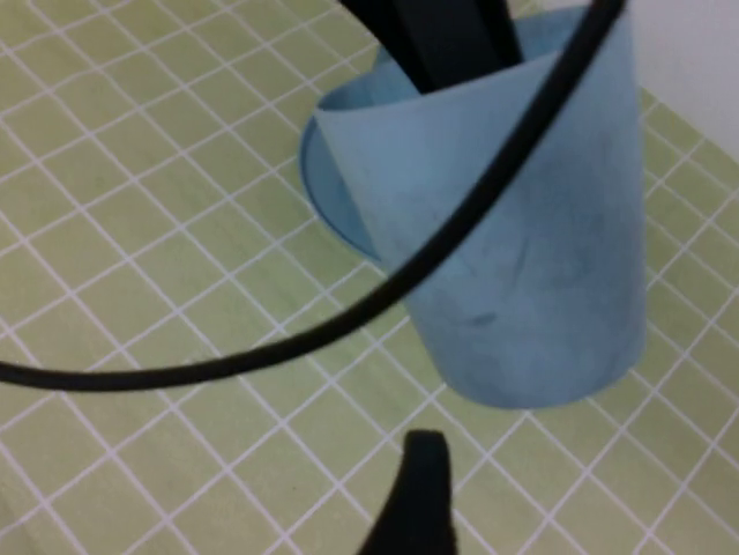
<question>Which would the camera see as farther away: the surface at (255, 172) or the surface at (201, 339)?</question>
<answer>surface at (255, 172)</answer>
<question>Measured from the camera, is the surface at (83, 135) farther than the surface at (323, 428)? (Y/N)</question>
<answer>Y</answer>
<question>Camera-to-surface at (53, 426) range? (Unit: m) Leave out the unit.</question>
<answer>0.359</answer>
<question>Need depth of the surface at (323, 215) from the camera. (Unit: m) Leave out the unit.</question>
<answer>0.439</answer>
